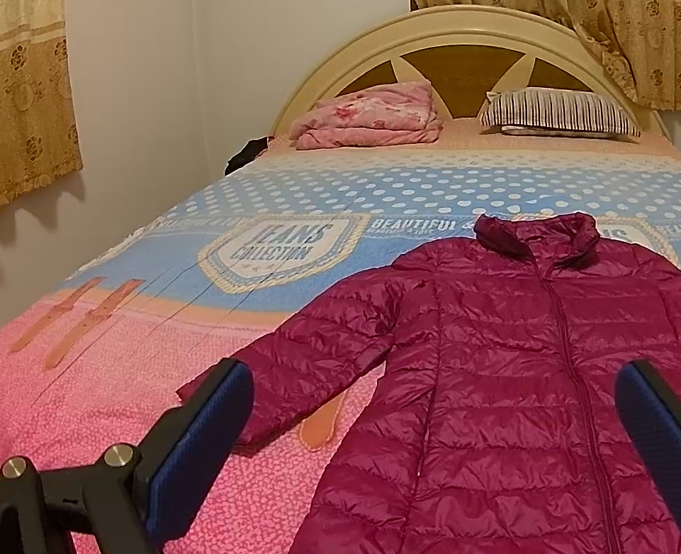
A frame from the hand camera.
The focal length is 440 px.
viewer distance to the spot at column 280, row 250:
82.1 cm.
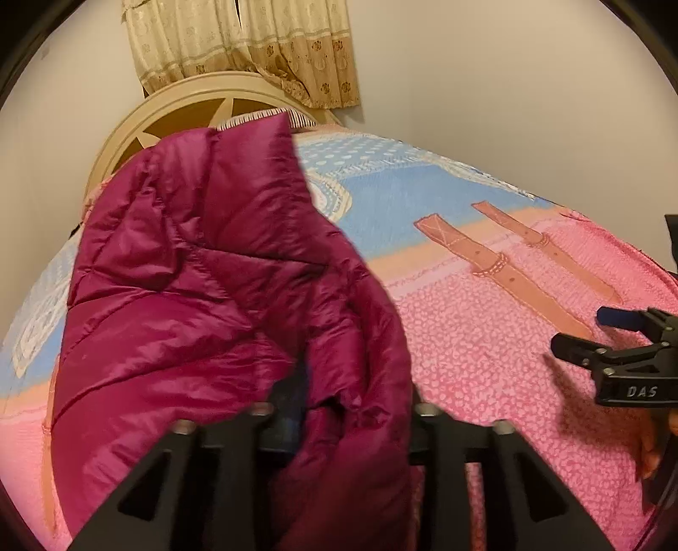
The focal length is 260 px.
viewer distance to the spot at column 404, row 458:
6.3 cm.
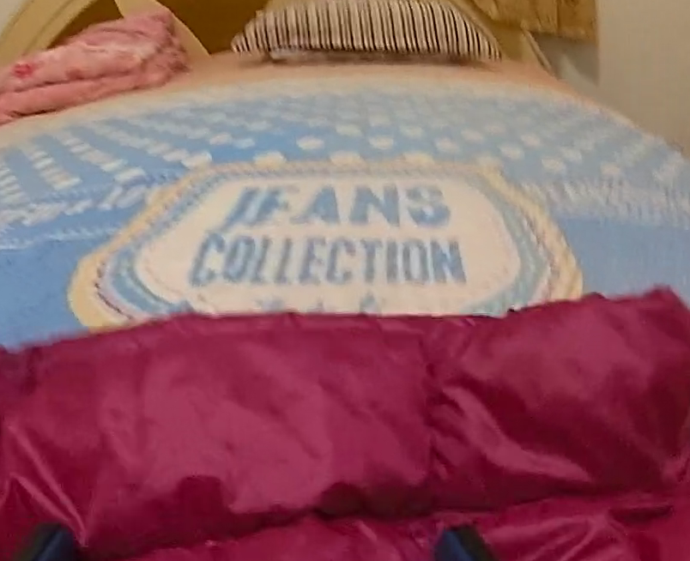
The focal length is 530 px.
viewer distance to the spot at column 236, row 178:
47.0 cm.
